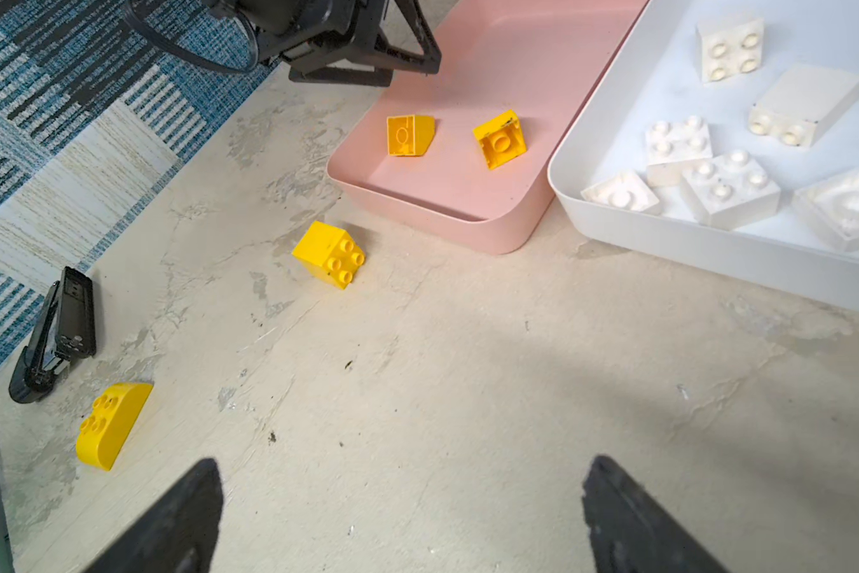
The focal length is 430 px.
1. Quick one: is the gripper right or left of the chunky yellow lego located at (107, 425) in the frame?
Right.
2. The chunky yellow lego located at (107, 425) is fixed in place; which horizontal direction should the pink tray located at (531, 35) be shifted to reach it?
Left.
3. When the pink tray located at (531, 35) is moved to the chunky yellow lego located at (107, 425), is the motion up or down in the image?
Down.
